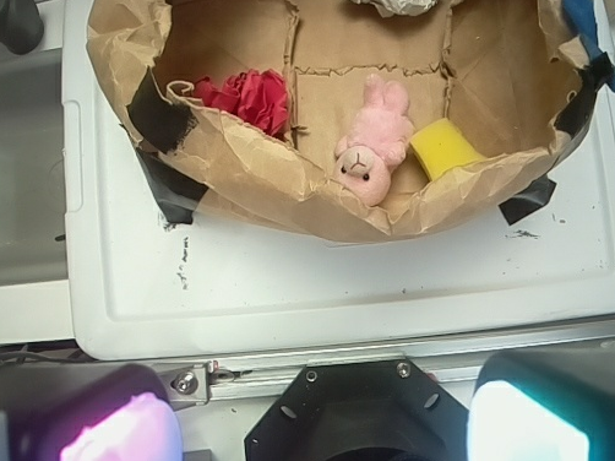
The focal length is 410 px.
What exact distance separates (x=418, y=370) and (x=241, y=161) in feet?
0.600

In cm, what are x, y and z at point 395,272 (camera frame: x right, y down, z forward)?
(6.1, 2.9, 27.9)

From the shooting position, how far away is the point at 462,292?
276 mm

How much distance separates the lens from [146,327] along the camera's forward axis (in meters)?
0.281

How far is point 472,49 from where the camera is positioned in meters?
0.288

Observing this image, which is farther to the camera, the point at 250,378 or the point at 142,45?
the point at 250,378

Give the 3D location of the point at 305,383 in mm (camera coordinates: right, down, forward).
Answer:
(-1, 102, 266)

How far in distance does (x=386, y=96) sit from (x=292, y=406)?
0.207 meters

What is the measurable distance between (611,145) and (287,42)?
9.80 inches

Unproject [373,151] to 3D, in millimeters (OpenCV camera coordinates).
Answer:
(41, -49, 253)

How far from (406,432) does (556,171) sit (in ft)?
0.689

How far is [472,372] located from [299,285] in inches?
5.25

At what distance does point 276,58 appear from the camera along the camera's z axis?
295mm

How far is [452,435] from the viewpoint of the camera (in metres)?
0.241

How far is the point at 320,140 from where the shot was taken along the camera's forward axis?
0.944 feet

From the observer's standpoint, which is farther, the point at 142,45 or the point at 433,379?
the point at 433,379

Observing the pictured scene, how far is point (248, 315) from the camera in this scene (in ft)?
0.918

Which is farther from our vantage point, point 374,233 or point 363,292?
point 363,292

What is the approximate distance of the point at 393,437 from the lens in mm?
197

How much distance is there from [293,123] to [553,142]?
170mm

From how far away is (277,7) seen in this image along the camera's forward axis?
0.967 ft
